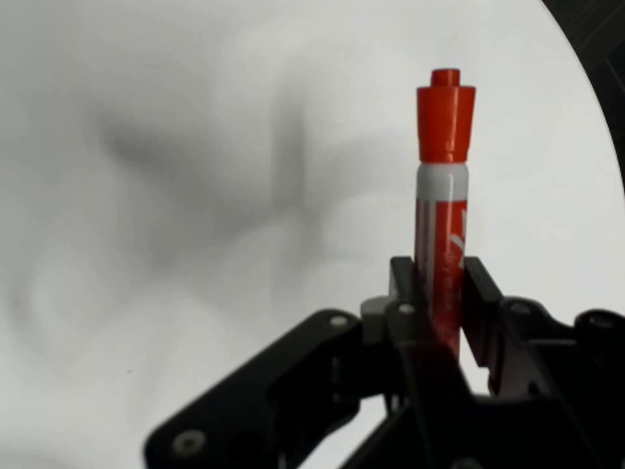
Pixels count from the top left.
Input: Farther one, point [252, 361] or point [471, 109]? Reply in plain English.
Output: Of the two, point [252, 361] and point [471, 109], the farther is point [471, 109].
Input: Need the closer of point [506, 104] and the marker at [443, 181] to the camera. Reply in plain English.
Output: Between point [506, 104] and the marker at [443, 181], the one more in the foreground is the marker at [443, 181].
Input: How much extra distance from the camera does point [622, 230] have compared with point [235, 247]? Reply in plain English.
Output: Compared with point [235, 247], point [622, 230] is farther from the lens by 0.044 m.
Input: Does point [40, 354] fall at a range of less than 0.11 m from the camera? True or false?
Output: false
